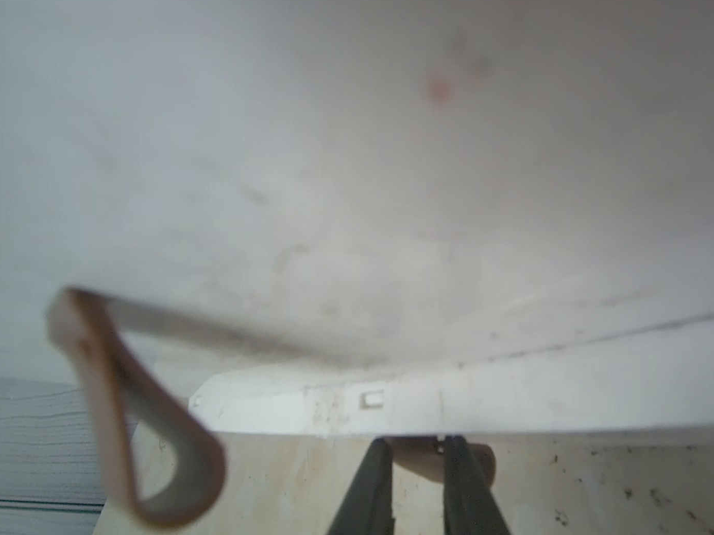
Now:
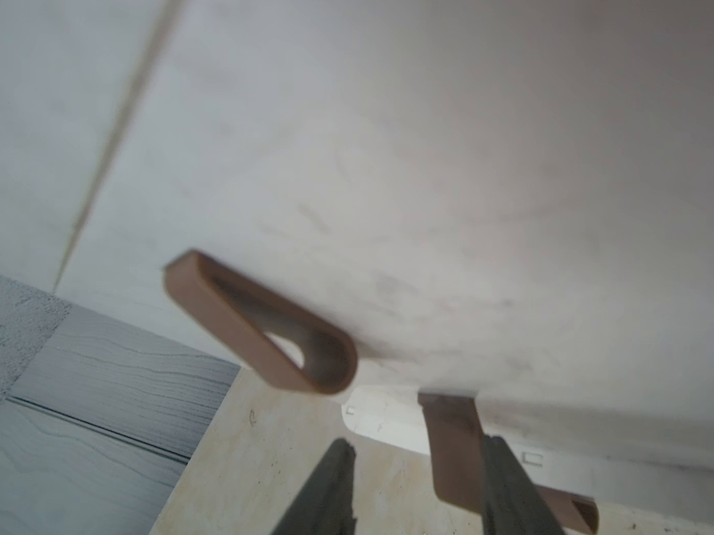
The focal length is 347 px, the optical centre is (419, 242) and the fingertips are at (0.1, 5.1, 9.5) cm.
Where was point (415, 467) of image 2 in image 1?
[319, 453]
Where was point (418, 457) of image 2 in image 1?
[320, 440]
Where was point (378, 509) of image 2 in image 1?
[283, 512]
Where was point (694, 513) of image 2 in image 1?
[579, 414]
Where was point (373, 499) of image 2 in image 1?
[278, 502]
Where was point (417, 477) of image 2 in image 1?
[321, 463]
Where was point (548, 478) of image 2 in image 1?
[388, 421]
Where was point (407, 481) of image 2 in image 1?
[311, 471]
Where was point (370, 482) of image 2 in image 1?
[273, 483]
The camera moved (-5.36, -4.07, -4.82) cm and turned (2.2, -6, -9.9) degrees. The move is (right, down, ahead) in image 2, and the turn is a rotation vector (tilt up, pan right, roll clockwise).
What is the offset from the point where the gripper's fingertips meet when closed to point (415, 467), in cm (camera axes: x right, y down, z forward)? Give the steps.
Match in image 1: (319, 453)
Lens distortion: small
Corrected for the turn = (319, 453) rotated by (-2.2, 6, 9.9) degrees = (320, 448)
Shift in x = 320 - 415 = -95 px
Pixels from centre = 320 - 419 = -99 px
Depth = (focal length * move right - pixels from centre * move ahead) / shift = (347 * (-5.36) - (-99) * (-4.82)) / (-95) = (-1859.92 - 477.18) / (-95) = -2337.1 / (-95) = 24.6 cm
Right of the camera ≈ -0.3 cm
Down from the camera ≈ 14.9 cm
Offset = (right, down, depth) - fingertips = (-0.3, 14.9, 24.6) - (0.1, 5.1, 9.5) = (-0.4, 9.8, 15.1) cm
Between the fingers? no
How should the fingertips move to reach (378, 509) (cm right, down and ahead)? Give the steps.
Match in image 1: (283, 512)
Lens distortion: small
Corrected for the turn = (283, 512) rotated by (-2.2, 6, 9.9) degrees = (276, 498)
Shift in x = 276 - 378 = -102 px
Pixels from centre = 276 - 419 = -143 px
Depth = (focal length * move right - pixels from centre * move ahead) / shift = (347 * (-5.36) - (-143) * (-4.82)) / (-102) = (-1859.92 - 689.26) / (-102) = -2549.18 / (-102) = 25.0 cm
Right of the camera ≈ -2.9 cm
Down from the camera ≈ 17.9 cm
Offset = (right, down, depth) - fingertips = (-2.9, 17.9, 25.0) - (0.1, 5.1, 9.5) = (-3.0, 12.8, 15.5) cm
Between the fingers? no
